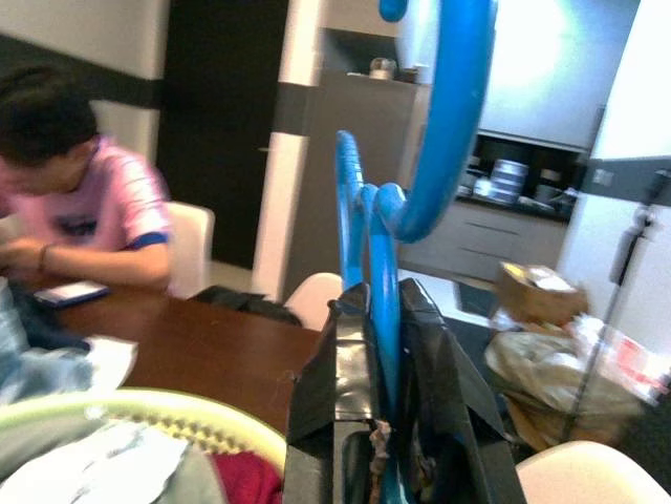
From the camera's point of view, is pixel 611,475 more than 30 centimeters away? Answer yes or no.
yes

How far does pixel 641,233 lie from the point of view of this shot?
roughly 101.1 centimeters

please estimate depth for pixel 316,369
roughly 7.4 centimeters

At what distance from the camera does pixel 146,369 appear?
roughly 53.5 centimeters

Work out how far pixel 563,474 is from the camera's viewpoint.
roughly 44.5 centimeters

